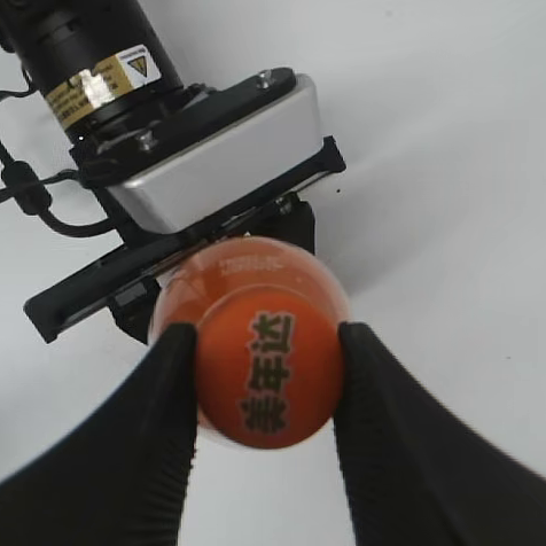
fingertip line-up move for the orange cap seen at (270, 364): 0 centimetres to the left / 1 centimetre up
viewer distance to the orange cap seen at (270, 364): 11 centimetres
